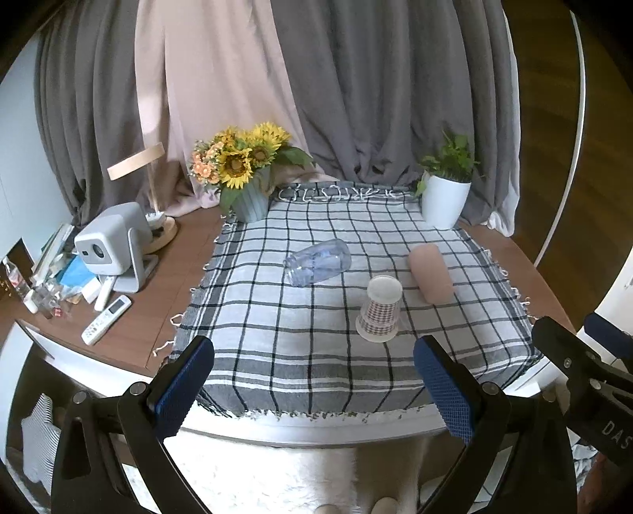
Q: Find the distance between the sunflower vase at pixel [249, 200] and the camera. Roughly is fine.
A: Approximately 607 millimeters.
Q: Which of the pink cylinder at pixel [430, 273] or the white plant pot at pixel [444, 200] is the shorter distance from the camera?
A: The pink cylinder.
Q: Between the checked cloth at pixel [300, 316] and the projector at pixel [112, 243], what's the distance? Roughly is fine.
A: Approximately 410 millimeters.
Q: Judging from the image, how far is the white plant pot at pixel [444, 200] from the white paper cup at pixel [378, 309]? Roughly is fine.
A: Approximately 409 millimeters.
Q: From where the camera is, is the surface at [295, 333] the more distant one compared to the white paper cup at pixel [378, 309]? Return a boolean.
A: True
